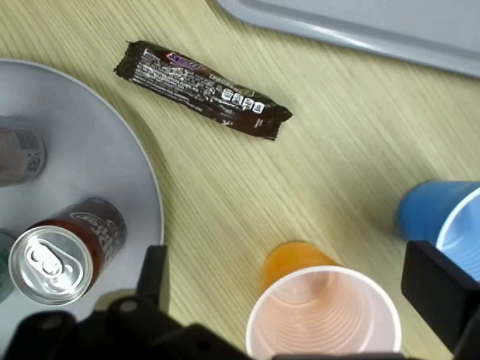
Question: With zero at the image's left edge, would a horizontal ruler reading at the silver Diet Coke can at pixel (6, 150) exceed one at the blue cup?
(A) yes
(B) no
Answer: B

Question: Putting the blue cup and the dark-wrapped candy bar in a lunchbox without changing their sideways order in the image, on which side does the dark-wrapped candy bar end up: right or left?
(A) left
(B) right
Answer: A

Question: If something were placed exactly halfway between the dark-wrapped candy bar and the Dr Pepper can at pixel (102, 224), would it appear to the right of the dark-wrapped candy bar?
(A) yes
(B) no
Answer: B

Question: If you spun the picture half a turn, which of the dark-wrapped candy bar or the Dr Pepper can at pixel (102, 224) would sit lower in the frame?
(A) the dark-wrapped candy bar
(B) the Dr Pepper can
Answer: A

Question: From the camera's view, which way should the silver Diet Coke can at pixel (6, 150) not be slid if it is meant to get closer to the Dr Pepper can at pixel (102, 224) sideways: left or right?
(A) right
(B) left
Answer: B

